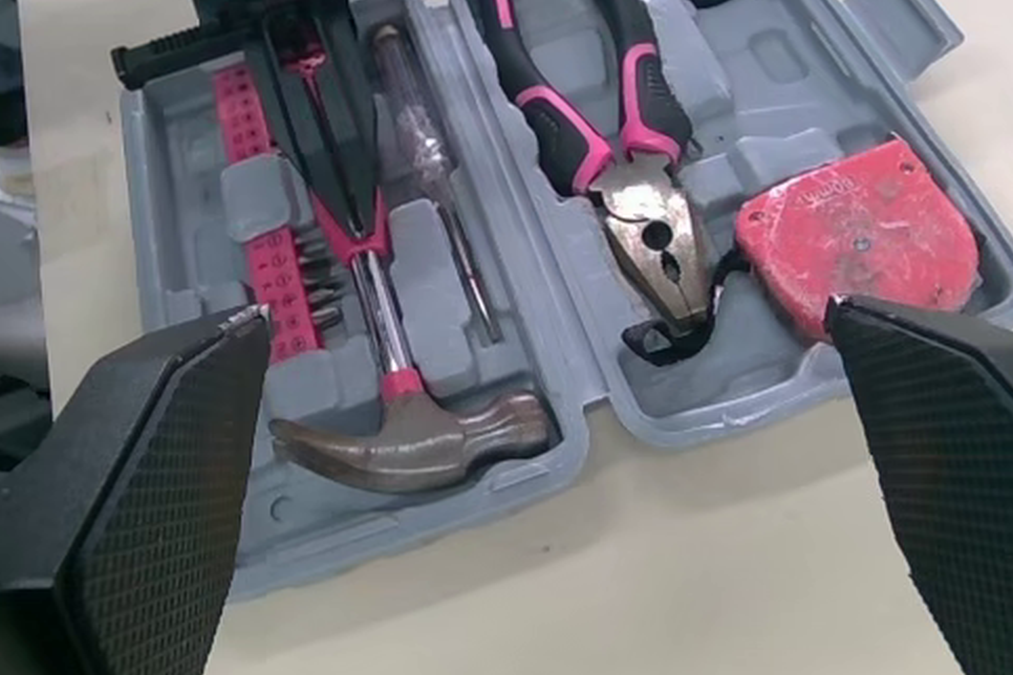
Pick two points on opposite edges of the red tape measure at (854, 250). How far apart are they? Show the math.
Real size ≈ 5.8 cm
Edge pixels: (763, 286), (959, 210)
Apparent size = sqrt((959 - 763)^2 + (286 - 210)^2) = 210 px
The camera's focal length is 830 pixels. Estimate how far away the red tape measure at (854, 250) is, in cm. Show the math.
Depth = focal length * real size / apparent size = 830 * 5.8 / 210 = 22.9 cm
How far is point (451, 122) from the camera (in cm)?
27.0
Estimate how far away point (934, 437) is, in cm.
7.7
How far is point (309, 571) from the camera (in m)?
0.210
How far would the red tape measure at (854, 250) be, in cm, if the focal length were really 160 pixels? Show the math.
Depth = focal length * real size / apparent size = 160 * 5.8 / 210 = 4.4 cm
